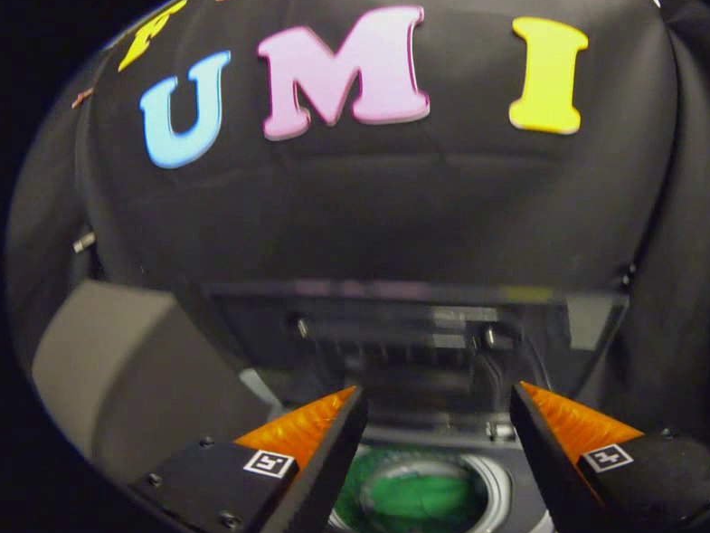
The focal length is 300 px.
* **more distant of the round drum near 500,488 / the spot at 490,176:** spot at 490,176
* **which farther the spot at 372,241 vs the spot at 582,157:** spot at 372,241
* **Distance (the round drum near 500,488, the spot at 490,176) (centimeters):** 60.5
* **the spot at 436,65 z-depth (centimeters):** 42.8
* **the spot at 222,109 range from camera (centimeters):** 58.2
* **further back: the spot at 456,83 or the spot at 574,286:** spot at 574,286
